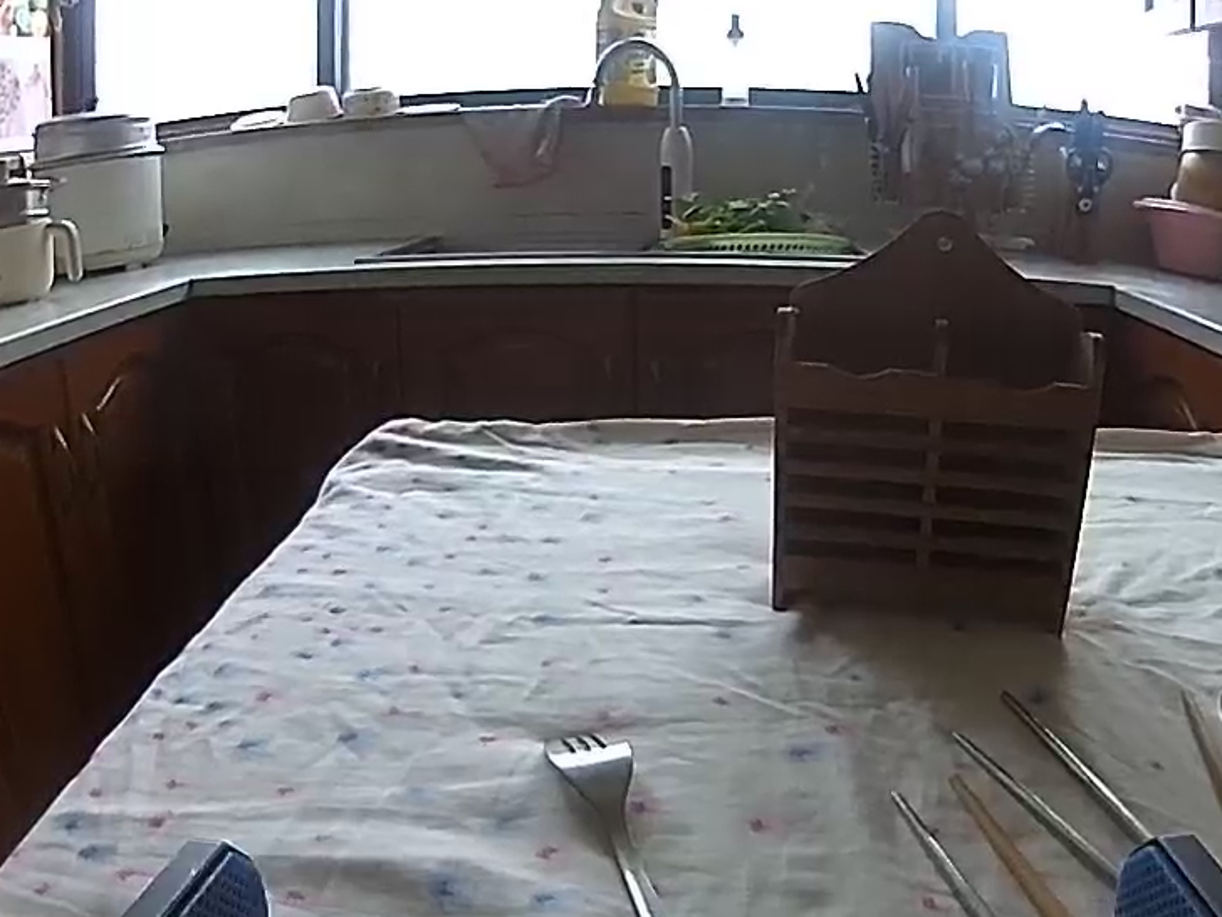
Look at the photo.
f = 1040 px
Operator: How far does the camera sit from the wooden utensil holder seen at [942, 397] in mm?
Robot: 440mm
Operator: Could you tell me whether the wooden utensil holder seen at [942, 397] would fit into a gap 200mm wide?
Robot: Yes
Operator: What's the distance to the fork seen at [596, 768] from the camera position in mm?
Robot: 340mm
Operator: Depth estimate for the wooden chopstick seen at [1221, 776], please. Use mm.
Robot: 342mm
